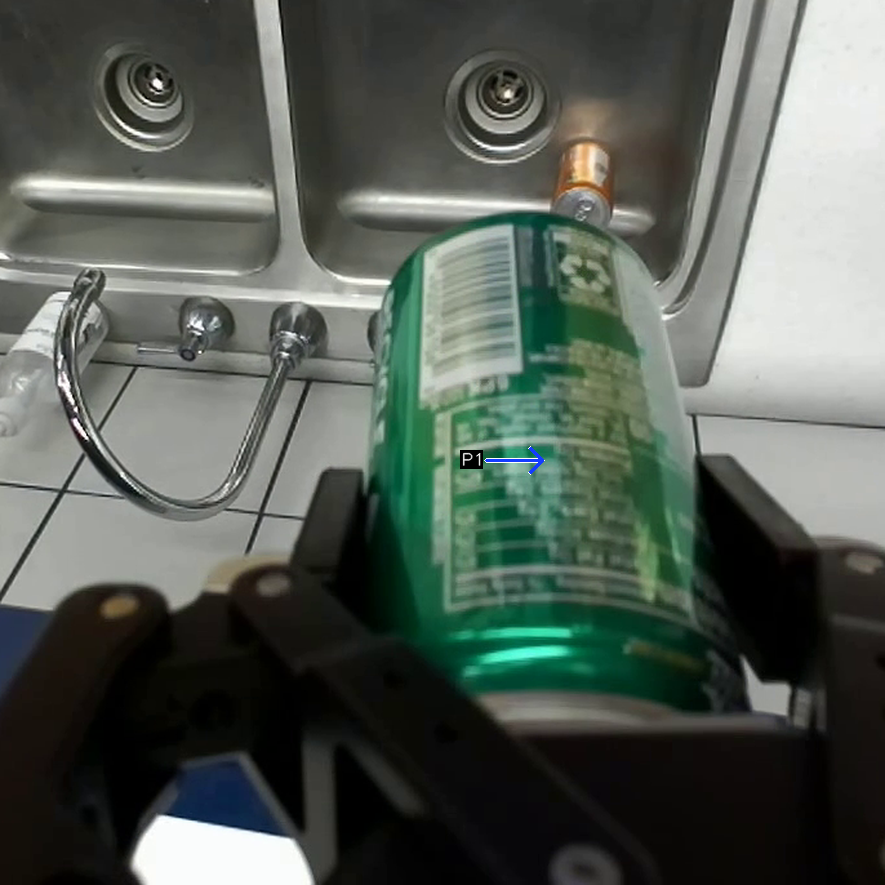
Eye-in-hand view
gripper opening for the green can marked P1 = 51 mm
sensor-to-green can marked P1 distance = 136 mm
